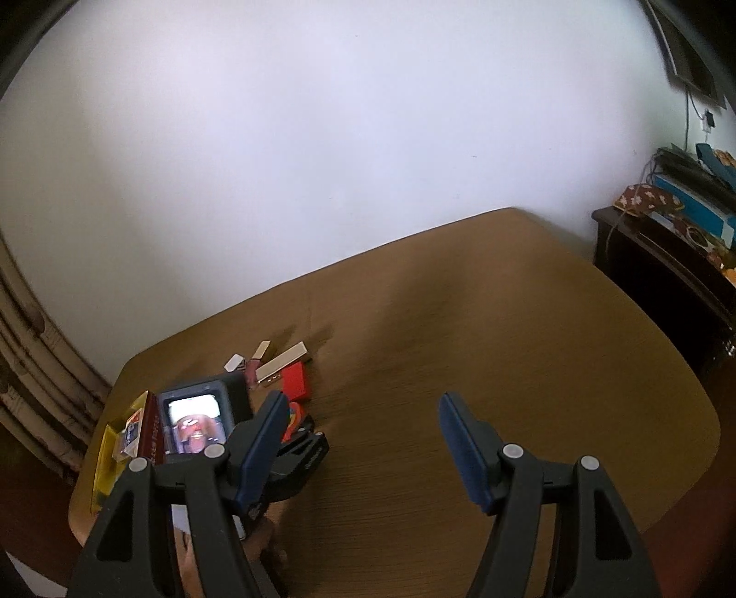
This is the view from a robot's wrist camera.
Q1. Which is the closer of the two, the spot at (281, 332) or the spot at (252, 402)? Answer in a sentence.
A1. Checking the spot at (281, 332) against the spot at (252, 402), the one with less depth is the spot at (252, 402).

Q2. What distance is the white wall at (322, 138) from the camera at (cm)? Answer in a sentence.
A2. The estimated depth of the white wall at (322, 138) from the camera is 43.9 cm.

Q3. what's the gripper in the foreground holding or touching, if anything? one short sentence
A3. It isn't holding or touching anything.

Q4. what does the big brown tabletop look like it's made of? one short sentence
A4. The tabletop looks like it's made of wood.

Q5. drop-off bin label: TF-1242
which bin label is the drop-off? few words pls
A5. TF-1242

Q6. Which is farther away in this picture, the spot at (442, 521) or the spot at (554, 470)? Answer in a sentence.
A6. Of the two, the spot at (442, 521) and the spot at (554, 470), the farther is the spot at (442, 521).

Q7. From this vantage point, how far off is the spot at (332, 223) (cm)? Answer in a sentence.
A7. The camera is separated from the spot at (332, 223) by 54.0 cm.

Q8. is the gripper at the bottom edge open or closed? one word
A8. Open

